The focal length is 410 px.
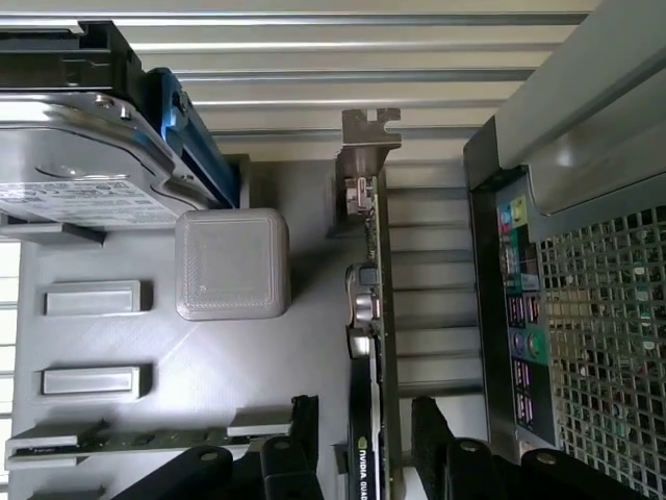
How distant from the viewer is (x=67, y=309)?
8.97 inches

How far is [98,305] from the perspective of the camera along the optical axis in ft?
0.75

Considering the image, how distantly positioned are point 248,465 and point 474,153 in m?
0.20

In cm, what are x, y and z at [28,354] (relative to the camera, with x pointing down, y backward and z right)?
(5.7, -23.1, -17.3)

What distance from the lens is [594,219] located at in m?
0.16

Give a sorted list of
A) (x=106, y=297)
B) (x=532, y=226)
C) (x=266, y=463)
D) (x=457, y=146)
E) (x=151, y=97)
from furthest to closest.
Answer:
1. (x=457, y=146)
2. (x=106, y=297)
3. (x=532, y=226)
4. (x=151, y=97)
5. (x=266, y=463)

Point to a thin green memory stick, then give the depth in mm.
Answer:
(126, 443), 213 mm

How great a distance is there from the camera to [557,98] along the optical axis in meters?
0.16

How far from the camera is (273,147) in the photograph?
0.852 feet

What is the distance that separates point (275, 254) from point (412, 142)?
187 mm

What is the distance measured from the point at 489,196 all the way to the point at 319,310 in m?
0.12

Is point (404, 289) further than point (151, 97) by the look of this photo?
Yes

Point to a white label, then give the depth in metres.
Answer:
(87, 200), 0.171 metres

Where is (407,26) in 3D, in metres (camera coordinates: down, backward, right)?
(-0.154, -0.273, 0.051)

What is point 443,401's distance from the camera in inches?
9.66

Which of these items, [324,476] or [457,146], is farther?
[457,146]

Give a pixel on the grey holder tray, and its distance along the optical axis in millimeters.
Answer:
(261,355), 239 millimeters

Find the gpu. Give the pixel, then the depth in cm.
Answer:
(369, 302), 17.1 cm

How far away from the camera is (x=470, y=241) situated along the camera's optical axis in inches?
10.00

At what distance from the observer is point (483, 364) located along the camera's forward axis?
0.23 metres

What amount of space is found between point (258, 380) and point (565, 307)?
164 mm
